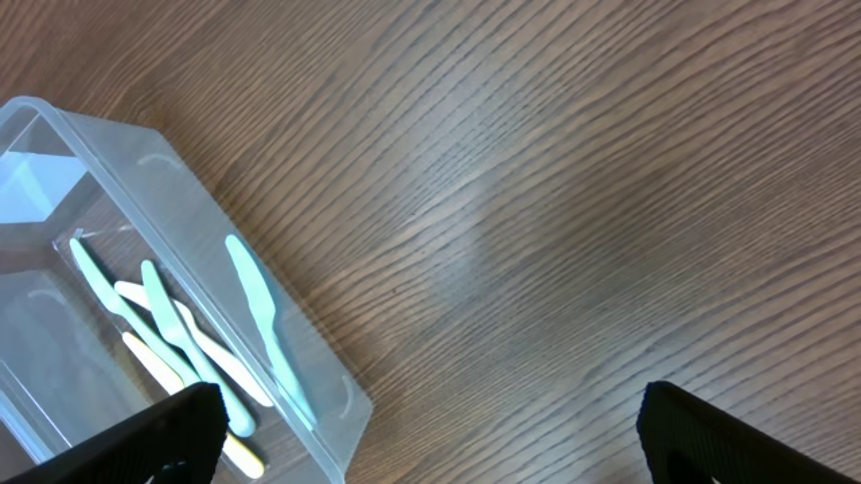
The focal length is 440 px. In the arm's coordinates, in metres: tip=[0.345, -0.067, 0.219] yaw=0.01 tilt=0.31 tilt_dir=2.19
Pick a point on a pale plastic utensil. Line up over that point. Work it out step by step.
Pale plastic utensil: pixel (129, 289)
Spot straight below the gripper: (484, 234)
Error right in the picture ≈ -0.306 m
Error up in the picture ≈ -0.059 m
Picture right, in the arm's axes = (cos(yaw), sin(yaw)) = (cos(0.01), sin(0.01)) = (1.000, 0.010)
Picture up, in the arm's axes = (-sin(yaw), cos(yaw)) = (-0.010, 1.000)
Move = error right · picture right + error up · picture up = -0.306 · (1.000, 0.010) + (-0.059) · (-0.010, 1.000) = (-0.305, -0.062) m
Goal = tip + move = (0.345, -0.067) + (-0.305, -0.062) = (0.040, -0.129) m
Length of the move = √((-0.305)² + (-0.062)²) = 0.311 m
Lined up to begin with (within 0.02 m)? 0.311 ≥ 0.02, so no
